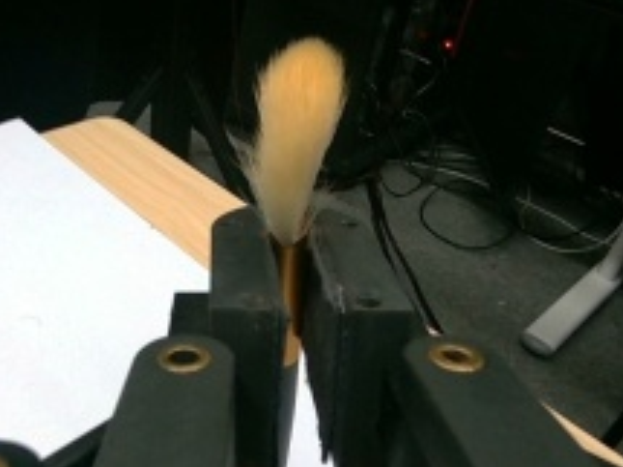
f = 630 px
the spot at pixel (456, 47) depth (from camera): 187.2 centimeters
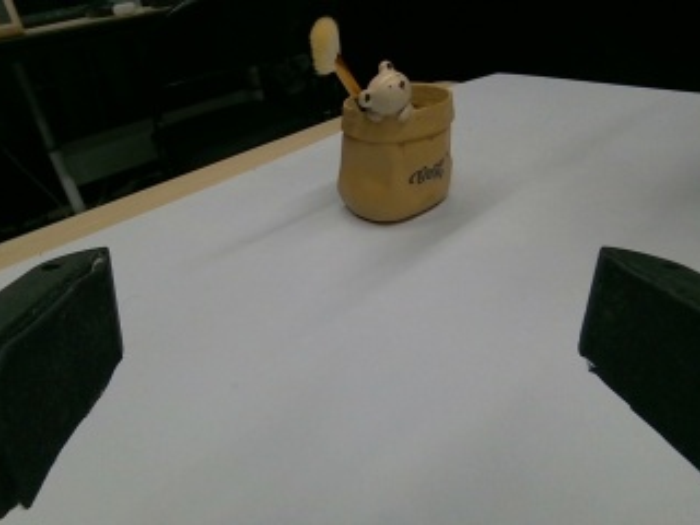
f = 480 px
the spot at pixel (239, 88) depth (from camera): 173.5 centimeters
